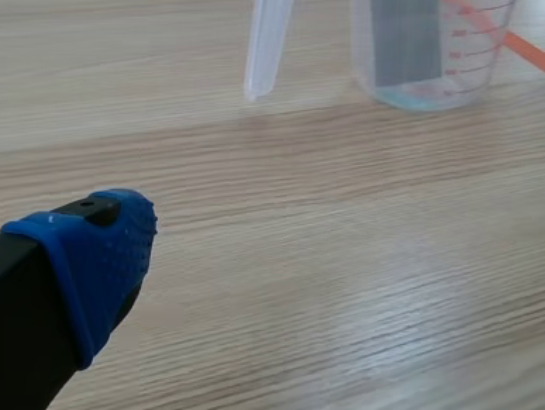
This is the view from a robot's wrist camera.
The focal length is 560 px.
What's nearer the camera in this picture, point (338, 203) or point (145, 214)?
Point (145, 214), I think.

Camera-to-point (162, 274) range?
The camera is 19.8 centimeters from point (162, 274).

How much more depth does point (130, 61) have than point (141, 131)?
Around 6.4 centimeters, I think.

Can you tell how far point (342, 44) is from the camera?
About 36.3 centimeters.

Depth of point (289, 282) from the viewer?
Point (289, 282) sits about 19.4 centimeters away.

